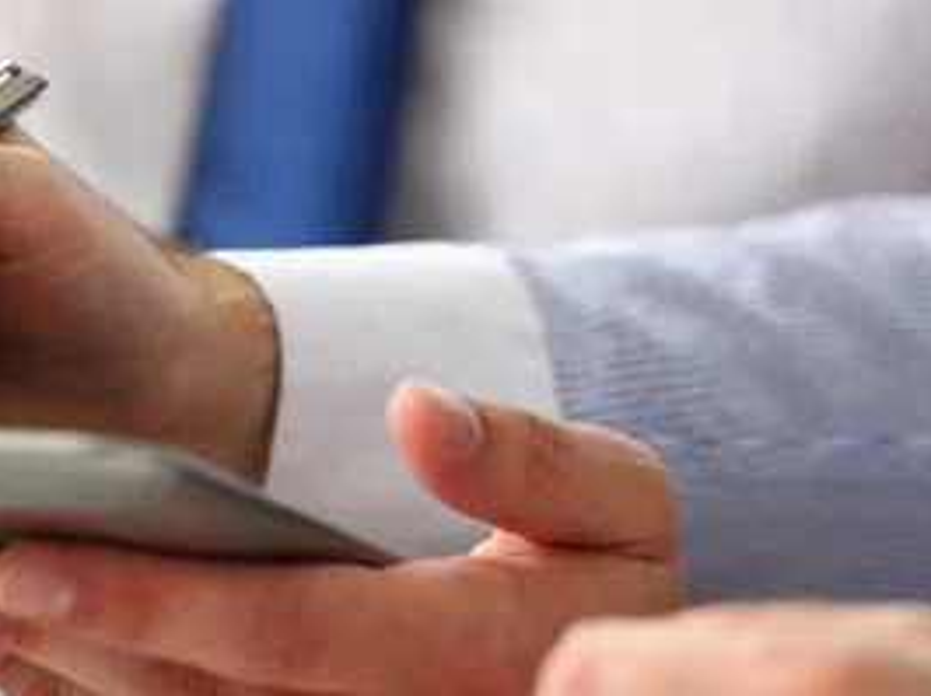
- is the shirt cuff located at 372,358 over 4 centimeters wide
Yes or no?
- Yes
- Let me know the depth of the shirt cuff located at 372,358.
- 86.3 centimeters
